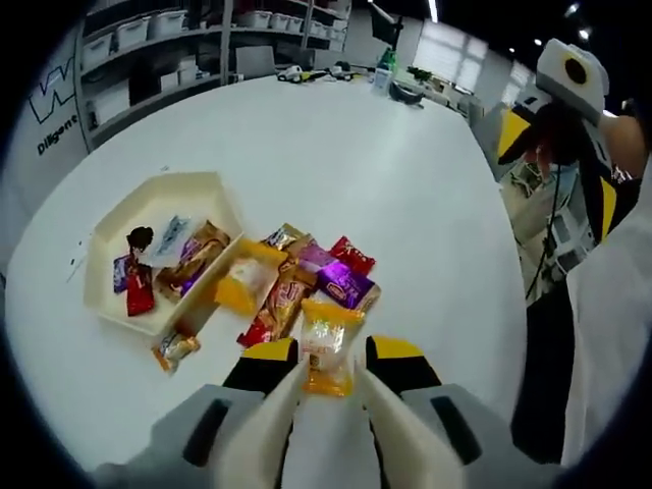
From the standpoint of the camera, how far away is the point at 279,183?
27.4 centimetres

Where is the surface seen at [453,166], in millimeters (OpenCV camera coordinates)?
(286, -179, 416)

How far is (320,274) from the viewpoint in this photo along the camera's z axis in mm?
183

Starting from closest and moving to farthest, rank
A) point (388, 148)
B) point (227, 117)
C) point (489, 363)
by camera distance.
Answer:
point (489, 363)
point (388, 148)
point (227, 117)

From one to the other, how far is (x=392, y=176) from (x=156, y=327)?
14.50 inches

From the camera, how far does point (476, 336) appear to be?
0.17m

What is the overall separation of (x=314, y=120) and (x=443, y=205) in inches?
13.75

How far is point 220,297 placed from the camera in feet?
0.52

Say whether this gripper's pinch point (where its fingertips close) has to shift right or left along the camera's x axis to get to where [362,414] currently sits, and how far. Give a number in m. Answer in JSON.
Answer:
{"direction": "right", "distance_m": 0.027}

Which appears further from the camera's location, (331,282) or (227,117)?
(227,117)

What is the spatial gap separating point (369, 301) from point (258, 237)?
0.13 metres

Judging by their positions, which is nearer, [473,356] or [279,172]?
[473,356]

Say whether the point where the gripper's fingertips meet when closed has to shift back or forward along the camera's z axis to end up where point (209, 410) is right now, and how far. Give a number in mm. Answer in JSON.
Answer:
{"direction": "back", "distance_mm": 82}

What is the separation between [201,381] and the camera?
0.12 m

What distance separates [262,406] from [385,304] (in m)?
0.15

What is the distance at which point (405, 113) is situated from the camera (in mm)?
670

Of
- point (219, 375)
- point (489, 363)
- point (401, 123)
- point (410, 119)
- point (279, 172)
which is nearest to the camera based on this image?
point (219, 375)

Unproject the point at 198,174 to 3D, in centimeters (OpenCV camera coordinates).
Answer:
(-16.6, -8.7, 22.4)

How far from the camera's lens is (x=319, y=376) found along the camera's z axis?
13.4cm

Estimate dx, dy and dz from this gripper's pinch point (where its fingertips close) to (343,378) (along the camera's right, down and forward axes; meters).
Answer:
(0.013, 0.049, 0.011)

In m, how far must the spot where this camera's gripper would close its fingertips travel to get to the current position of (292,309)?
0.05

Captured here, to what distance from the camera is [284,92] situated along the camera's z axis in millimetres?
656

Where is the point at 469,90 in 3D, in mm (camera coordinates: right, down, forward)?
(3196, -3533, 3194)

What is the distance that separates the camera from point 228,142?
0.34 meters

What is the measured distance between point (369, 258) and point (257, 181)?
0.590 ft

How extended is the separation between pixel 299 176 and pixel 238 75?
2.07m

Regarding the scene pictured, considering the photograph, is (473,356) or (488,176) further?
(488,176)
